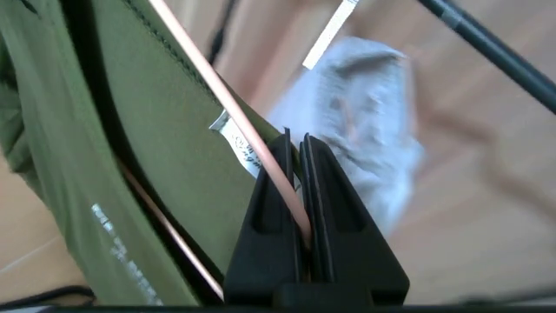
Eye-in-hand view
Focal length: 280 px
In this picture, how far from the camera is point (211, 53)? 842 mm
